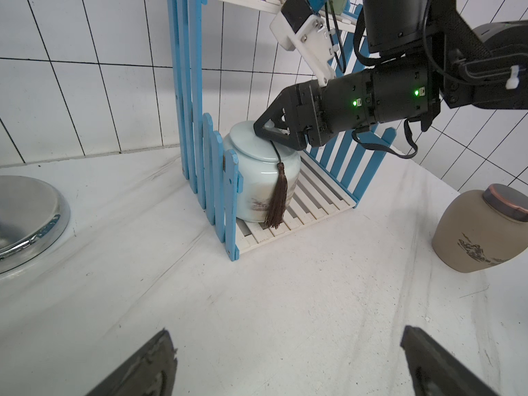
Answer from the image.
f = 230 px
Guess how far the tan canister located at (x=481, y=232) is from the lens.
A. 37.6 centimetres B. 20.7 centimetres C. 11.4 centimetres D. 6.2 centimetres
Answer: A. 37.6 centimetres
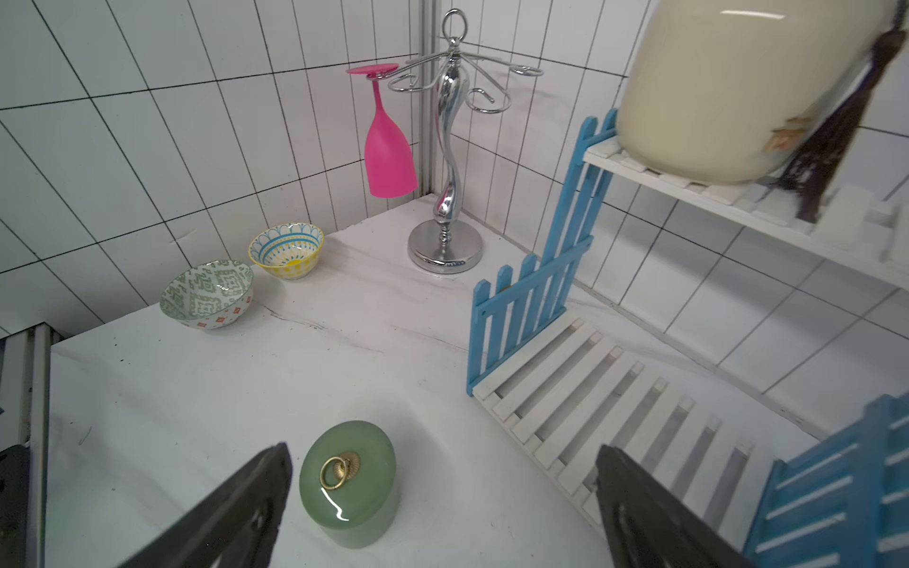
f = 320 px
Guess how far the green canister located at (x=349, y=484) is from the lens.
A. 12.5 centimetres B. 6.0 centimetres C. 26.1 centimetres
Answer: C. 26.1 centimetres
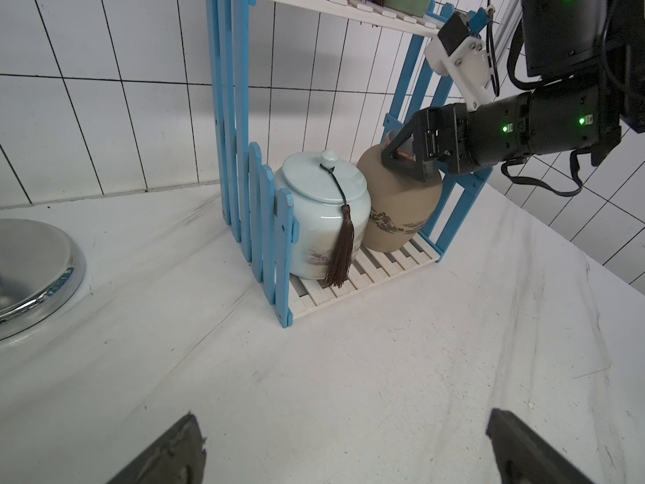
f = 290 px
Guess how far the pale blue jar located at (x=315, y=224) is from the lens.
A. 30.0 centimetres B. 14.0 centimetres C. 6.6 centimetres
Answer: A. 30.0 centimetres
